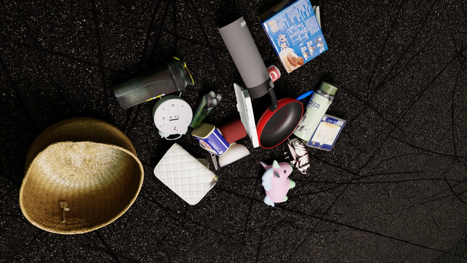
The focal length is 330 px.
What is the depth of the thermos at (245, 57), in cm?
103.2
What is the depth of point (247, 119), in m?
1.11
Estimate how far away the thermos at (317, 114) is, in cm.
127.6
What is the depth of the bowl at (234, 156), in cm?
121.0
